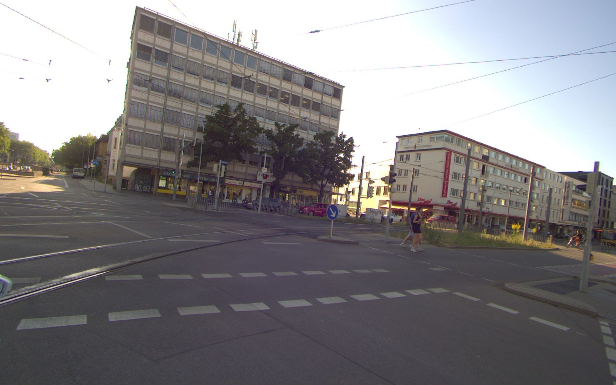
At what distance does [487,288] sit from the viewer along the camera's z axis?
749cm

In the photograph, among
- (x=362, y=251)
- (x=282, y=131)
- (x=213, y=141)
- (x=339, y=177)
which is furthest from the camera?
(x=282, y=131)

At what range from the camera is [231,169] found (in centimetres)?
4137

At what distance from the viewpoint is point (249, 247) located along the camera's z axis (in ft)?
28.9

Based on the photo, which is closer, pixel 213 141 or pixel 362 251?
pixel 362 251

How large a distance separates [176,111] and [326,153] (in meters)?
19.4

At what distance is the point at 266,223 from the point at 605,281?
558 inches

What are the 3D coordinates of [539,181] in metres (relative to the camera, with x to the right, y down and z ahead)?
(54.58, -4.41, 75.04)

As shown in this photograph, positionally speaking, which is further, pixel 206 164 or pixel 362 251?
pixel 206 164

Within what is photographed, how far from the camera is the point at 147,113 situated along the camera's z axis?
35673mm

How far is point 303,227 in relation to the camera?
57.8ft

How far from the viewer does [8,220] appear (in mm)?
8425

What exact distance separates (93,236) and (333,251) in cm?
649

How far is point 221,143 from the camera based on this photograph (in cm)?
4043

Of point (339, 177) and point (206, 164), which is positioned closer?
point (206, 164)

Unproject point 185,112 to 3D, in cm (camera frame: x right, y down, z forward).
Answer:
(-1477, -1019, 3786)

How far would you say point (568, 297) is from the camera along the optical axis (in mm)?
7638

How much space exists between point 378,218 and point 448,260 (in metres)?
22.1

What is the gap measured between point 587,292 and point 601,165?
3423mm

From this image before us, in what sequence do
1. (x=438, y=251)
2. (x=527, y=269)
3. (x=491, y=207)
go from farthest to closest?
(x=491, y=207) → (x=438, y=251) → (x=527, y=269)

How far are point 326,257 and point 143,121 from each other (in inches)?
1354

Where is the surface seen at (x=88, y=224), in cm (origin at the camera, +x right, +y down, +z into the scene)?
(-659, 66, 944)

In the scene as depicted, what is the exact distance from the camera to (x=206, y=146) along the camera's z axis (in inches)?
1462
